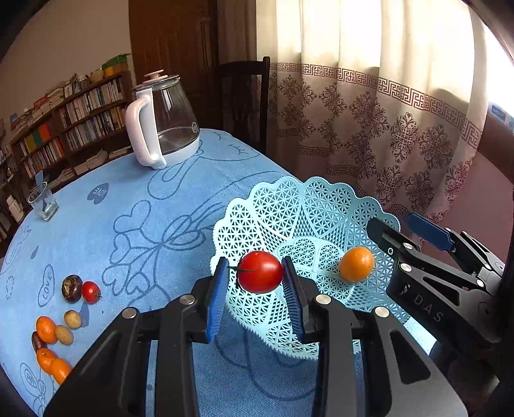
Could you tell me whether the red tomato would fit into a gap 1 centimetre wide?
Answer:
no
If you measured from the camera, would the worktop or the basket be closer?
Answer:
In the depth comparison of the worktop and the basket, the closer one is the basket.
